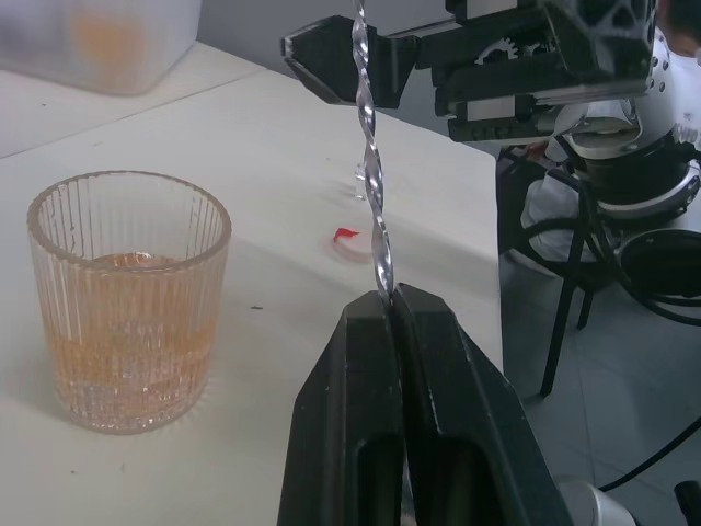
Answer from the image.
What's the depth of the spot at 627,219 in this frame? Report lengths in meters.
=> about 0.284m
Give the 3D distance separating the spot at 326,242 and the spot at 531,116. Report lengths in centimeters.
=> about 21.1cm
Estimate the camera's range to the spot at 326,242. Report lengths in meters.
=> about 0.351m
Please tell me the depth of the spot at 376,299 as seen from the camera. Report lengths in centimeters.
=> about 8.5cm
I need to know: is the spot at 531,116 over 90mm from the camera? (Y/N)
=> Y
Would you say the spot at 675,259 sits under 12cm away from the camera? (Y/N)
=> N
